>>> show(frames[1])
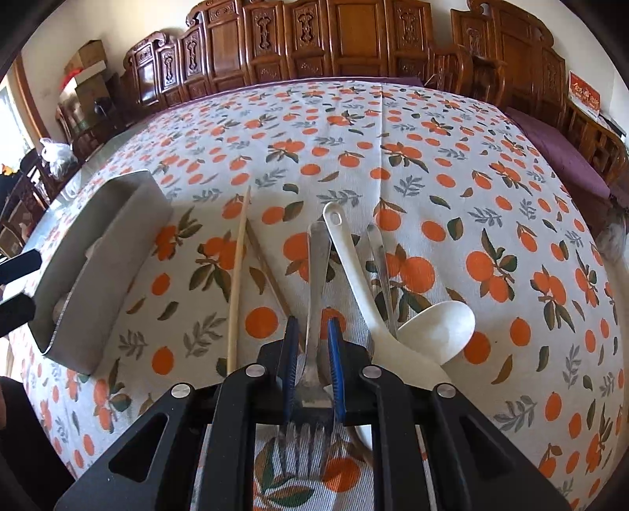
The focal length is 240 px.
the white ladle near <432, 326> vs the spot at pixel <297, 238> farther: The spot at pixel <297, 238>
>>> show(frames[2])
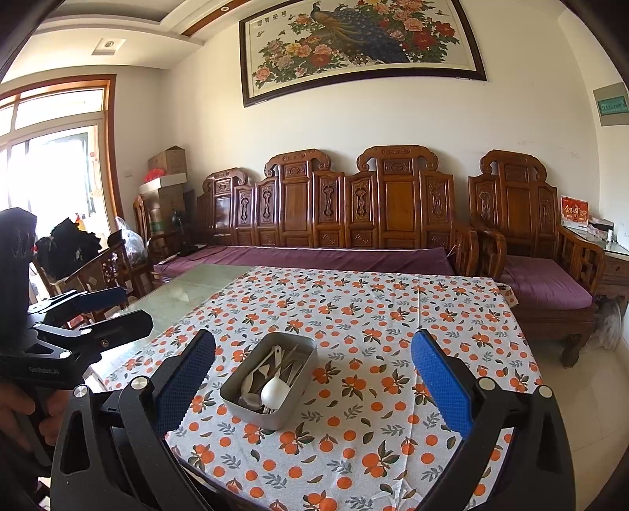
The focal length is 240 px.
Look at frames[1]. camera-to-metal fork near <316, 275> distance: 16.3 centimetres
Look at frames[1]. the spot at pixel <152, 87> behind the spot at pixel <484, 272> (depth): 90.8 centimetres
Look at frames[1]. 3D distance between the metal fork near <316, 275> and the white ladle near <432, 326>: 8.2 centimetres
